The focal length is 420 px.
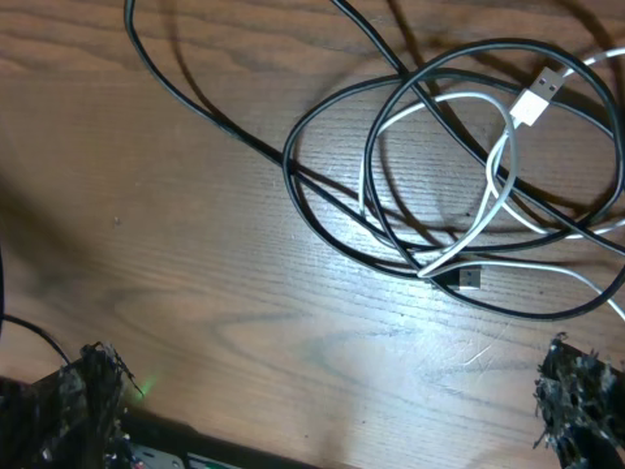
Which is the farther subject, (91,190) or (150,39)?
(91,190)

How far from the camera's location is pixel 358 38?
22.6cm

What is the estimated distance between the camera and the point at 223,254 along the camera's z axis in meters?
0.331

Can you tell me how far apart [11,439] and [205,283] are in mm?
291

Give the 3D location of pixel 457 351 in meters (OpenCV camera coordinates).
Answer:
(0.106, 0.085, 0.306)

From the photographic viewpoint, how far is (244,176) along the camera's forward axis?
0.291 m

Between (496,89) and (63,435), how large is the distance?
22.8 centimetres

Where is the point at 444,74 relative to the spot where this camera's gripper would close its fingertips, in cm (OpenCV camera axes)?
(6.7, -11.7, 12.2)

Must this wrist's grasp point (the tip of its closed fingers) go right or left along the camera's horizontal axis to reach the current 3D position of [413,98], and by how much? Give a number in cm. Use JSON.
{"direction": "right", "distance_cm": 5.5}

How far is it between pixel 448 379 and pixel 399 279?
96 mm

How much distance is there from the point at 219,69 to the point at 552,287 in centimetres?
24.7

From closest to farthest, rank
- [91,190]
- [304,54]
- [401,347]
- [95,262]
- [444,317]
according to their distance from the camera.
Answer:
[304,54] < [444,317] < [401,347] < [91,190] < [95,262]

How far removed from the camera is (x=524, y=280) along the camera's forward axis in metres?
0.264

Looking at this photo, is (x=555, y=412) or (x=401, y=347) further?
(x=401, y=347)

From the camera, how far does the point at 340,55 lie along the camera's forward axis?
233mm

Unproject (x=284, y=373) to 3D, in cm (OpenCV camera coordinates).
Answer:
(-2.5, 12.3, 37.6)

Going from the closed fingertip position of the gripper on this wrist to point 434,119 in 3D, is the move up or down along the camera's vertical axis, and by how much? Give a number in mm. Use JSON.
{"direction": "up", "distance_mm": 99}

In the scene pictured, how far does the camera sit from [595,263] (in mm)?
244

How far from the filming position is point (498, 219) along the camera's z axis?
250 millimetres

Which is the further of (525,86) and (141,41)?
(141,41)

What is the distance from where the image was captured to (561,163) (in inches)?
8.84

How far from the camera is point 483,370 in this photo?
30.7 cm

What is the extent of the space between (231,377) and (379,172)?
254mm

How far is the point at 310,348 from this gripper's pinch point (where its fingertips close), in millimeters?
263

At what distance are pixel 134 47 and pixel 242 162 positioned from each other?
0.092 meters

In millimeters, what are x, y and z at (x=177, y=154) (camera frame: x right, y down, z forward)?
(-95, -57, 299)

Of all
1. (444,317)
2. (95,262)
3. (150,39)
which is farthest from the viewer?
(95,262)
